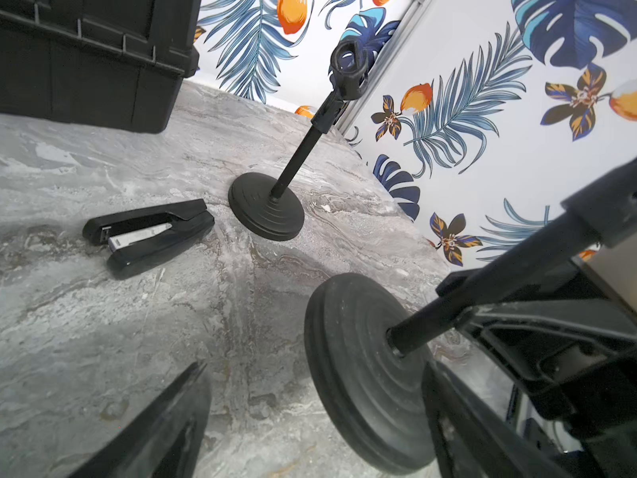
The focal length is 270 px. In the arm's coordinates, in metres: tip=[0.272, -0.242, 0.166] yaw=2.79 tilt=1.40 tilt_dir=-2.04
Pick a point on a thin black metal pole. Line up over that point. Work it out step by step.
Thin black metal pole: pixel (561, 239)
Going straight down, the gripper lands at: (189, 468)
Error right in the picture ≈ 0.075 m
Error up in the picture ≈ 0.045 m
Picture right, in the arm's axes = (cos(yaw), sin(yaw)) = (cos(2.79), sin(2.79)) = (-0.939, 0.344)
Picture up, in the arm's axes = (-sin(yaw), cos(yaw)) = (-0.344, -0.939)
Move = error right × picture right + error up × picture up = 0.075 × (-0.939, 0.344) + 0.045 × (-0.344, -0.939) = (-0.086, -0.016) m
Goal = tip + move = (0.272, -0.242) + (-0.086, -0.016) = (0.186, -0.258) m
Length of the move = √((-0.086)² + (-0.016)²) = 0.087 m
Already lined up (within 0.02 m)? 0.087 ≥ 0.02, so no
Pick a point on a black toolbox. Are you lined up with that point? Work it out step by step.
Black toolbox: pixel (92, 62)
Going straight down, the gripper lands at: (189, 468)
Error right in the picture ≈ -0.203 m
Error up in the picture ≈ 0.235 m
Picture right, in the arm's axes = (cos(yaw), sin(yaw)) = (cos(2.79), sin(2.79)) = (-0.939, 0.344)
Picture up, in the arm's axes = (-sin(yaw), cos(yaw)) = (-0.344, -0.939)
Move = error right × picture right + error up × picture up = -0.203 × (-0.939, 0.344) + 0.235 × (-0.344, -0.939) = (0.110, -0.290) m
Goal = tip + move = (0.272, -0.242) + (0.110, -0.290) = (0.382, -0.532) m
Length of the move = √(0.110² + (-0.290)²) = 0.310 m
Lined up (within 0.02 m)? 0.310 ≥ 0.02, so no
